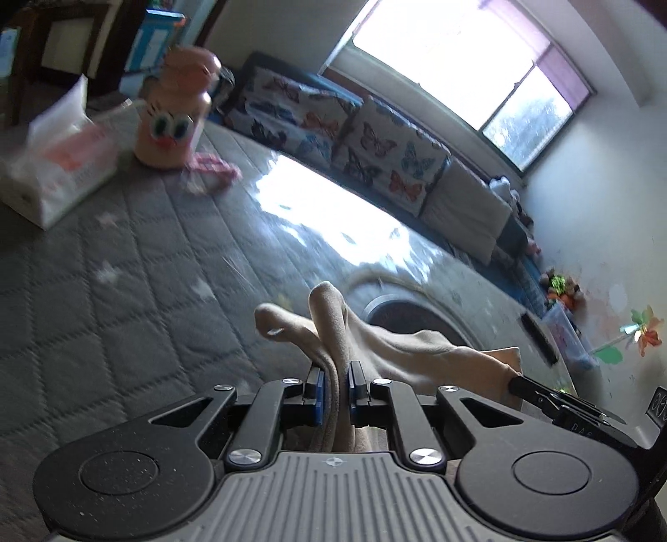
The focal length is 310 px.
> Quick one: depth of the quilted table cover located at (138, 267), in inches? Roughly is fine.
9 in
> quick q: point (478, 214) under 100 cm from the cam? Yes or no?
no
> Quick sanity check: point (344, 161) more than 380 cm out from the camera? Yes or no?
no
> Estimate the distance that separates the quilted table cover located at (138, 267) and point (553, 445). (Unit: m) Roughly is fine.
0.28 m
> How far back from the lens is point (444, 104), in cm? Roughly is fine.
198 cm
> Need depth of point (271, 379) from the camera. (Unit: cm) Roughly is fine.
23 cm
